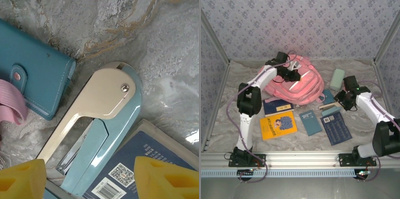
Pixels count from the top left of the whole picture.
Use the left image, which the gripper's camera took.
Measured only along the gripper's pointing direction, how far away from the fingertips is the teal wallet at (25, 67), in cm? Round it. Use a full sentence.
Looking down the gripper's axis, the fingertips are behind the teal wallet at (25, 67) by 11 cm.
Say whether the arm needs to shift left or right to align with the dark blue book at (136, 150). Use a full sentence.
For alignment with the dark blue book at (136, 150), the direction of travel is right.
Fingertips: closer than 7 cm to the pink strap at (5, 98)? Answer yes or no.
no
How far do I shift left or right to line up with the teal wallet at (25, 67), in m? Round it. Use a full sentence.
The sideways correction needed to align the end effector with the teal wallet at (25, 67) is 0.07 m left.
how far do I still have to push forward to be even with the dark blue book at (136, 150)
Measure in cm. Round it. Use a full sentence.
The gripper's remaining advance to be level with the dark blue book at (136, 150) is 6 cm.
